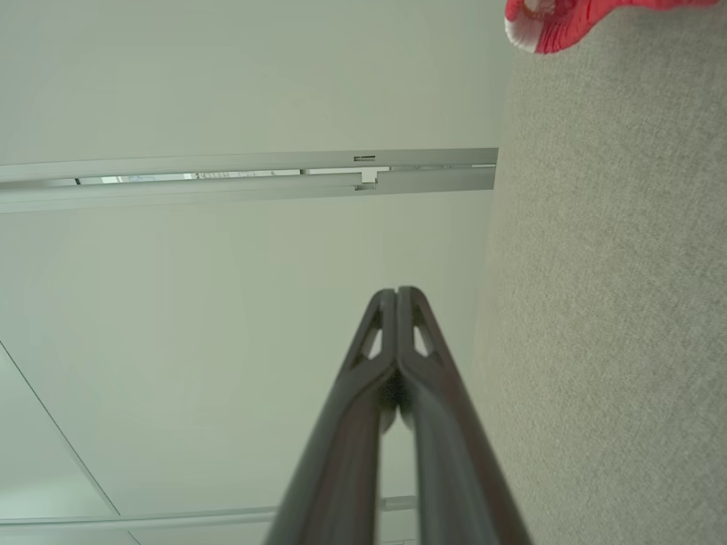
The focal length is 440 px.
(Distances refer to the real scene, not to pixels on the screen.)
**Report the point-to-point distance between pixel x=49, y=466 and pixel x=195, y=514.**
0.413 m

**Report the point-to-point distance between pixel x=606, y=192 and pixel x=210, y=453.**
1.176 m

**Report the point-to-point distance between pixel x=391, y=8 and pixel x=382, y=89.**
0.110 m

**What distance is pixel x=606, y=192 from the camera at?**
0.213 m

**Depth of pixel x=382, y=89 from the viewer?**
0.668 m

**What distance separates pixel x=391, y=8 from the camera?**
0.605 m

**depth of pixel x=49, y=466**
1.153 m

